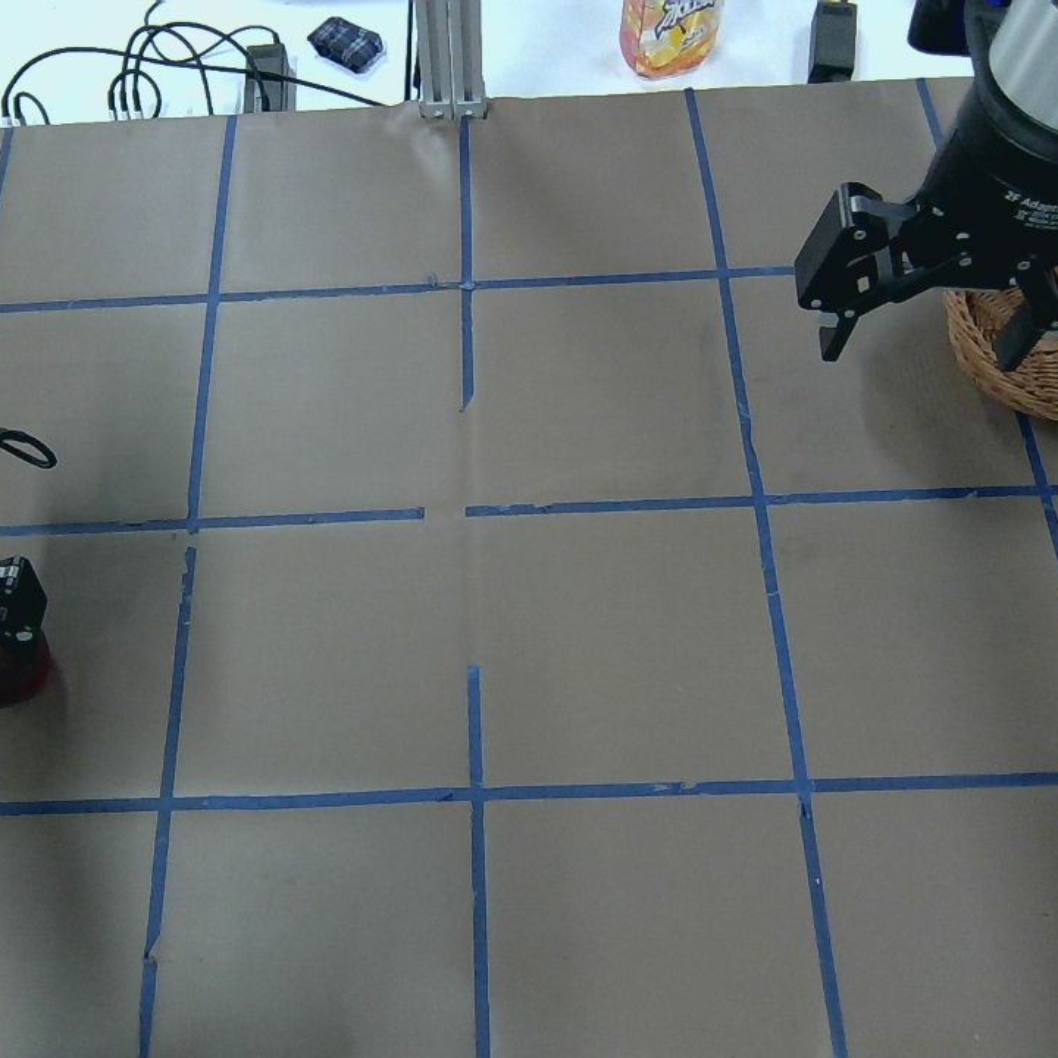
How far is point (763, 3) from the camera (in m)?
1.222
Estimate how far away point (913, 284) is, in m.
0.477
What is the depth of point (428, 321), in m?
0.969
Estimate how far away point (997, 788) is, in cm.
76.8
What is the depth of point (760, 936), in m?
0.737
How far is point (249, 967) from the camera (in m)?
0.743
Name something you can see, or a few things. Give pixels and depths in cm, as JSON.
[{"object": "aluminium frame post", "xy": [451, 83], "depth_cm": 102.7}, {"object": "orange juice bottle", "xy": [659, 38], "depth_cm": 114.3}, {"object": "dark blue checkered pouch", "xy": [350, 46], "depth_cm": 120.6}, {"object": "black power adapter", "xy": [833, 27], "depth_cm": 116.1}]
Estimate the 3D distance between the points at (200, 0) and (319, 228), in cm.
47.8
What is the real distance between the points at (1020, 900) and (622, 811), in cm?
28.8
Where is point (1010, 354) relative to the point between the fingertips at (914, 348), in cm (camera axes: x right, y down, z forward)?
4.3, 0.5, -1.4
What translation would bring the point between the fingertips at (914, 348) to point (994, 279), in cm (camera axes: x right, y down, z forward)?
0.5, -2.0, -7.0
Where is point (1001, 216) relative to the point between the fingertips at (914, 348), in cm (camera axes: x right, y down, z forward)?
-2.4, -3.1, -13.1
